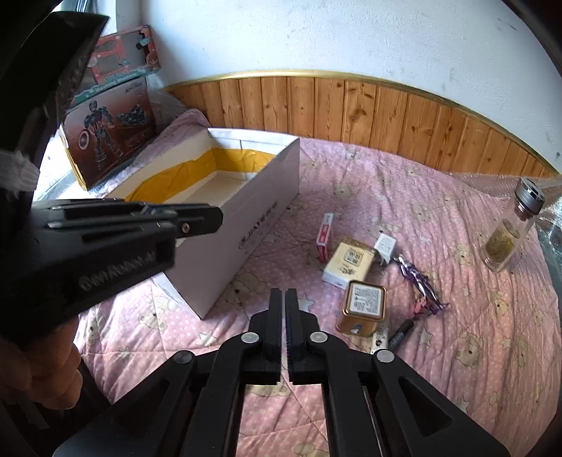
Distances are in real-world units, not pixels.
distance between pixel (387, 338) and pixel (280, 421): 15.9 cm
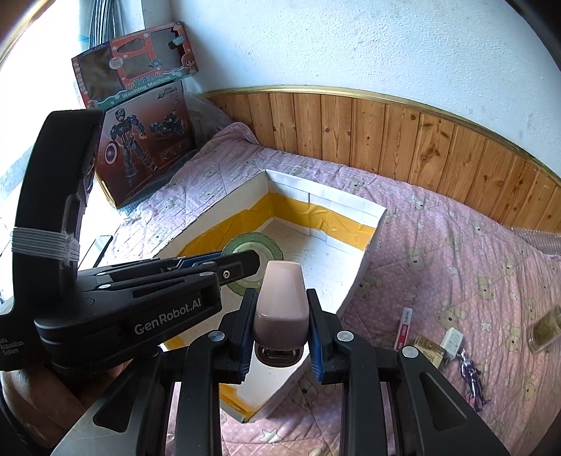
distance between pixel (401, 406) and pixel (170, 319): 8.6 cm
